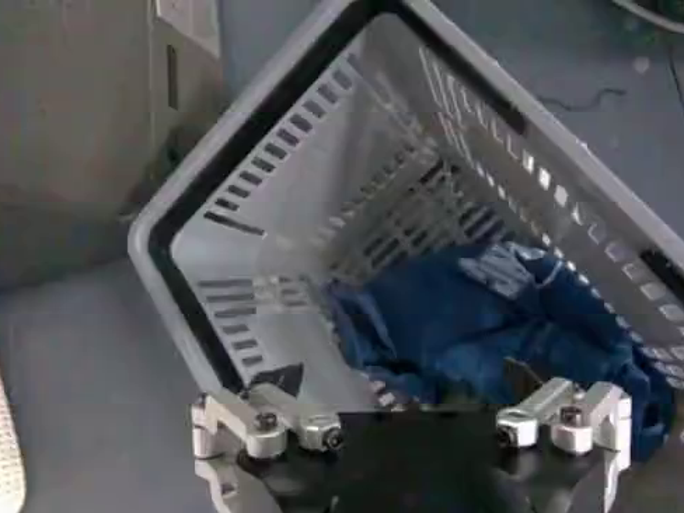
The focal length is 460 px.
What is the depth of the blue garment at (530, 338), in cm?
61.3
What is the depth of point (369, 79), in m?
0.503
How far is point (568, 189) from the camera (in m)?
0.359
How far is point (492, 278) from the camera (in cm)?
61.0
